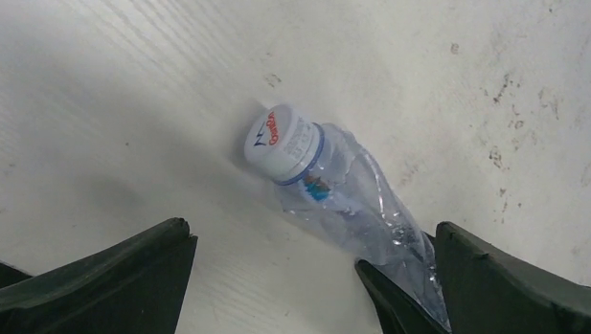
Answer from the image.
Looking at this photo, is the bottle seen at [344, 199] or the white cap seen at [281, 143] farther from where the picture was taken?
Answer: In terms of distance to the camera, between the bottle seen at [344, 199] and the white cap seen at [281, 143] the larger belongs to the bottle.
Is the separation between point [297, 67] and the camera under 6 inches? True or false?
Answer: False.
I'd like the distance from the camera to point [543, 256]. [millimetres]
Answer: Looking through the camera, point [543, 256] is about 391 millimetres away.
